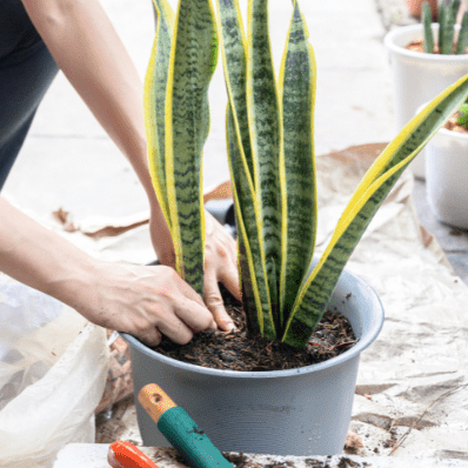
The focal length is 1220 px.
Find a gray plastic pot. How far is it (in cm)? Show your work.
Location: (268, 394)
Opposite edges: (139, 422), (376, 335)
Size in the image = √((376 − 139)² + (422 − 335)²) = 252 px
Real size ≈ 27.0 cm
Distance = focal length × real size / size in the image = 1220 × 27.0 / 252 = 130.7 cm
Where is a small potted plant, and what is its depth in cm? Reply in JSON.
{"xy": [258, 209], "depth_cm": 129.6}
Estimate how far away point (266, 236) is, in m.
1.32
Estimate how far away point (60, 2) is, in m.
1.61
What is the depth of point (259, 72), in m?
1.27
